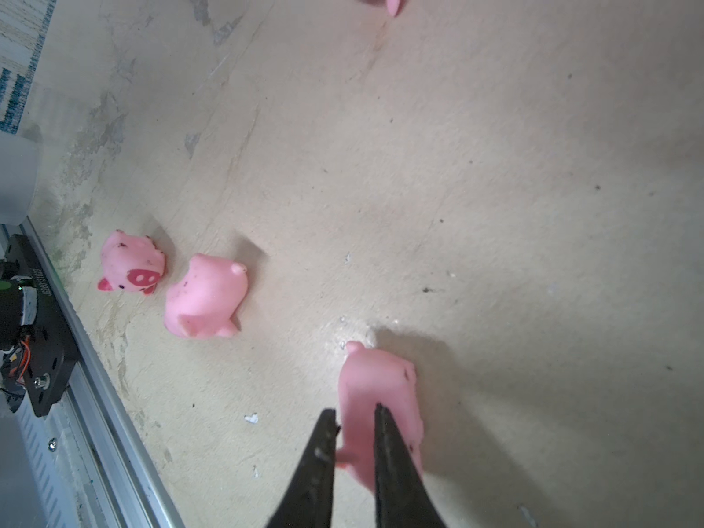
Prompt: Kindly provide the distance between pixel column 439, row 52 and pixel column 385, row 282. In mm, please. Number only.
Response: 93

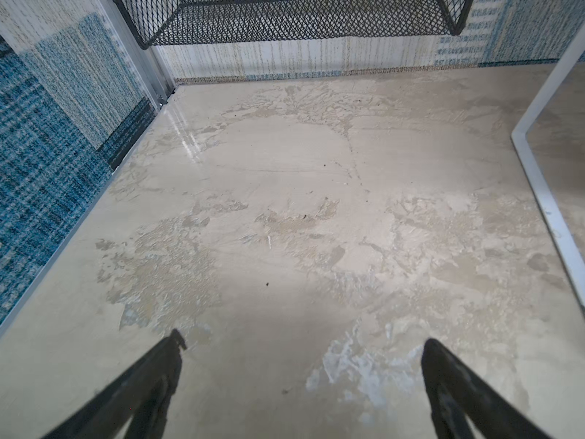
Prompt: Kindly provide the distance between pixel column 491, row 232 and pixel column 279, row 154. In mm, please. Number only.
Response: 202

